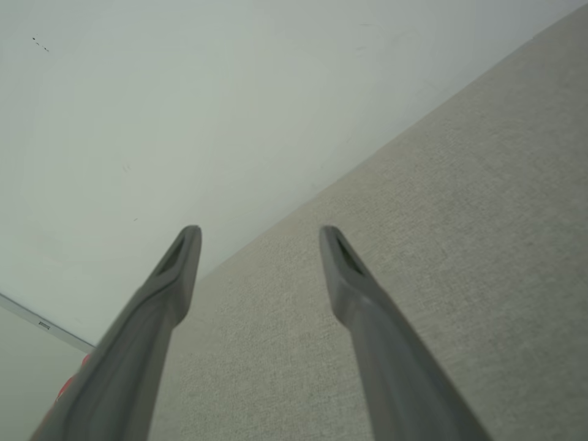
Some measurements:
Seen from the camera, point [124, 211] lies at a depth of 69cm.
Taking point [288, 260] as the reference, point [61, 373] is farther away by 50cm.
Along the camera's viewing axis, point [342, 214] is 37cm out.
